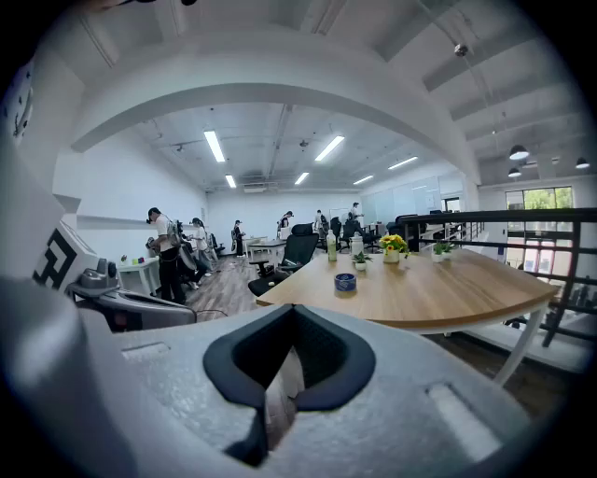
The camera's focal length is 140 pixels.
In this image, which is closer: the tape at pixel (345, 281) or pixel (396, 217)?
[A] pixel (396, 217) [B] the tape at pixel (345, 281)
[B]
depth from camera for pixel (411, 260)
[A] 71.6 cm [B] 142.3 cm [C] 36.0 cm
[A]
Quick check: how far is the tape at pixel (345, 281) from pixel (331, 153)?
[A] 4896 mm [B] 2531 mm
[A]
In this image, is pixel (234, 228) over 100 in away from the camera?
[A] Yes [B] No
[A]
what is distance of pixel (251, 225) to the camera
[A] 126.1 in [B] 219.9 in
[B]
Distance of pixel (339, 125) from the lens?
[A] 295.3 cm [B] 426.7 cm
[A]
